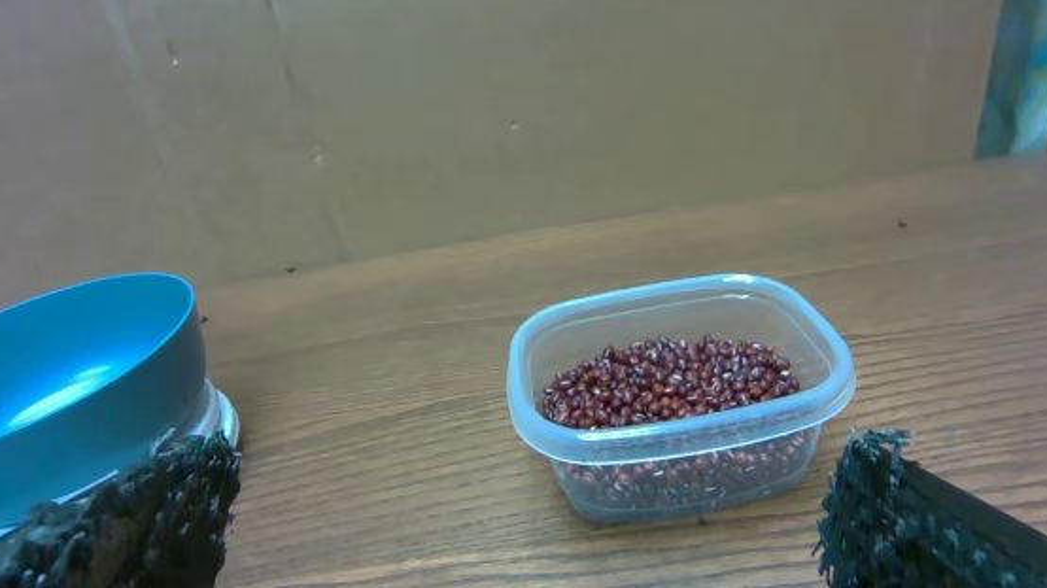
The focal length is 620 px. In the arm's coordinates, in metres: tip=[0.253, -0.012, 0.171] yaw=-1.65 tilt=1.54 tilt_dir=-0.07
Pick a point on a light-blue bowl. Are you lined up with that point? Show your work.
Light-blue bowl: at (72, 373)
Spot straight below the gripper: below the image
Error right in the image ≈ -0.332 m
Error up in the image ≈ 0.247 m
Image right, in the arm's axes = (cos(yaw), sin(yaw)) = (cos(-1.65), sin(-1.65)) = (-0.079, -0.997)
Image up, in the arm's axes = (-sin(yaw), cos(yaw)) = (0.997, -0.079)
Move = error right · image right + error up · image up = -0.332 · (-0.079, -0.997) + 0.247 · (0.997, -0.079) = (0.272, 0.311) m
New position = tip + move = (0.253, -0.012) + (0.272, 0.311) = (0.525, 0.299) m
Distance to move = √(0.272² + 0.311²) = 0.413 m
Lined up (within 0.02 m)? 0.413 ≥ 0.02, so no
